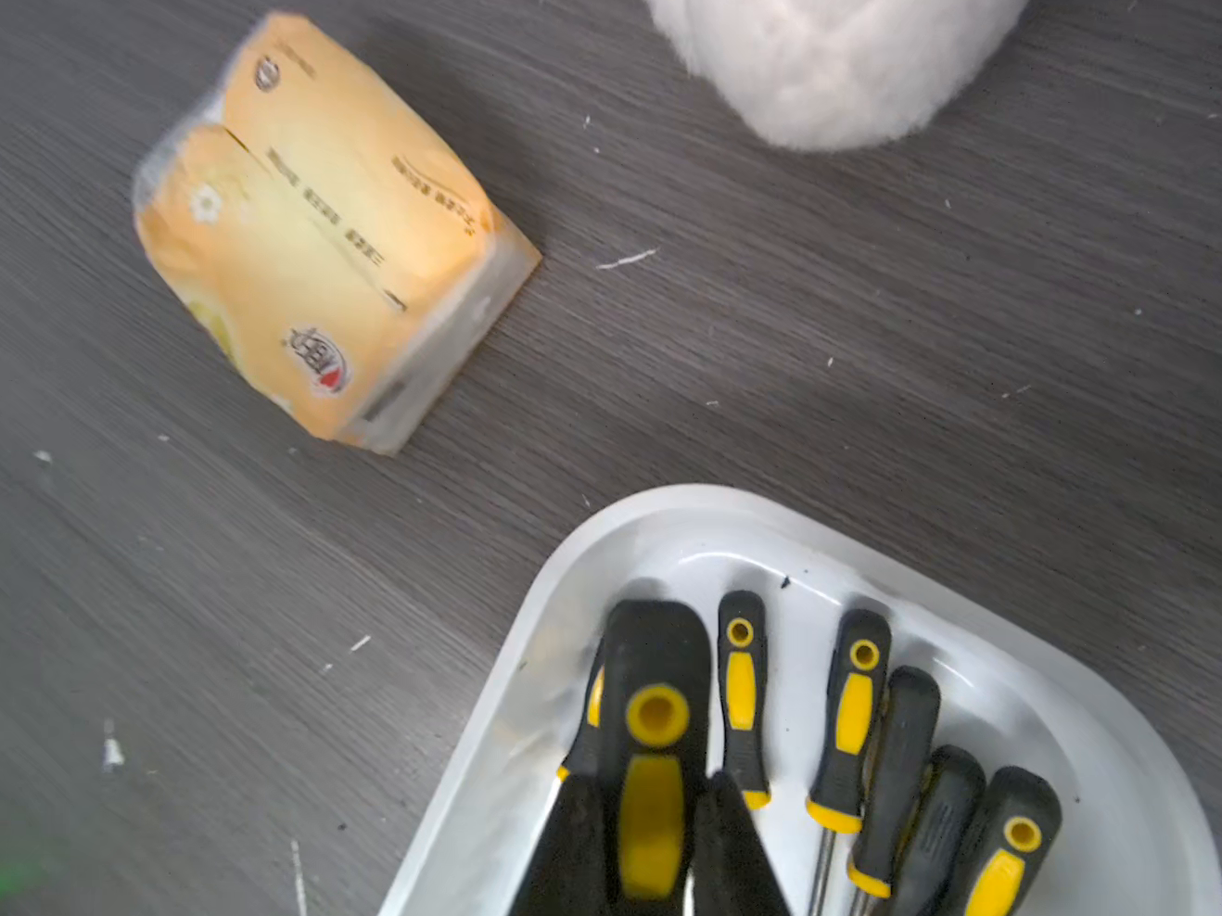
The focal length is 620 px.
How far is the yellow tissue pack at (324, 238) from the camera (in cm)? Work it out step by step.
Real size: about 13.4 cm
Opposite edges: (185, 119), (465, 359)
Apparent size = sqrt((465 - 185)^2 + (359 - 119)^2) = 369 px
Depth = focal length * real size / apparent size = 620 * 13.4 / 369 = 22.5 cm
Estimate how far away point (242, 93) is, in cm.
22.2
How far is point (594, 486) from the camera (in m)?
0.228
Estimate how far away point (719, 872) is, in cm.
7.1
